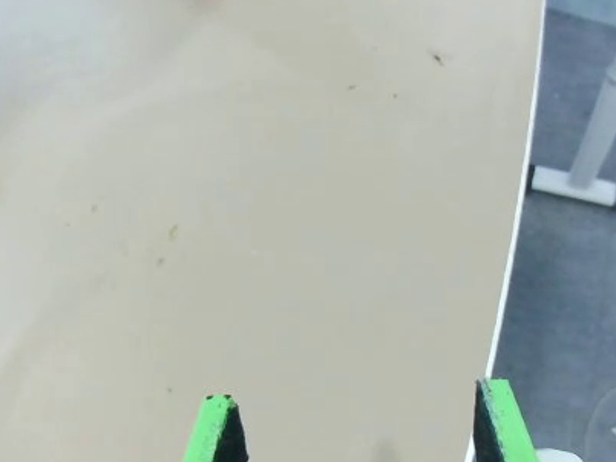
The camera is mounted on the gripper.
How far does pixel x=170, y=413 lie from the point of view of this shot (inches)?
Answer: Approx. 13.0 in
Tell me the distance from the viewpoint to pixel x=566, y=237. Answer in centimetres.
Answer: Approx. 120.1 cm
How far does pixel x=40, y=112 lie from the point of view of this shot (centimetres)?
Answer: Approx. 47.3 cm
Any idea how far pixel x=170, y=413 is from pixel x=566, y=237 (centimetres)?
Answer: Approx. 111.5 cm
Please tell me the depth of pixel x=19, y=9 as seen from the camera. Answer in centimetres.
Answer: Approx. 56.9 cm
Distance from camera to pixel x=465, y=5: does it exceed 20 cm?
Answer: Yes
